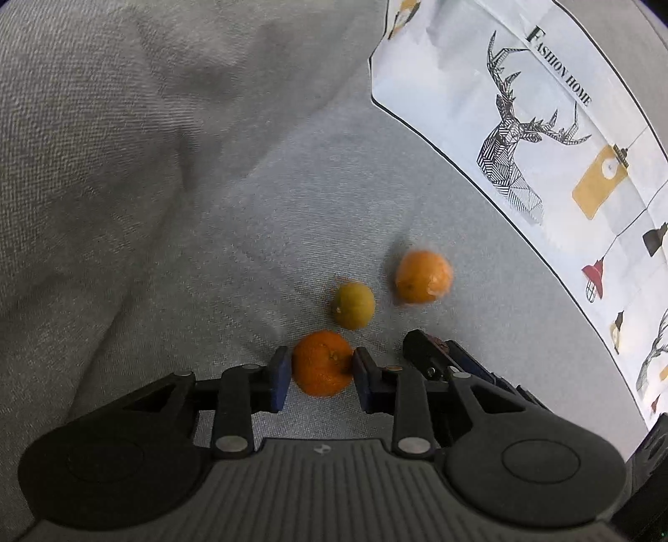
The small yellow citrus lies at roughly 18.3 cm from the camera.
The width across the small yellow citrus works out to 2.7 cm.
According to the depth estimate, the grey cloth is 8.7 cm from the camera.
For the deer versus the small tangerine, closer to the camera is the small tangerine.
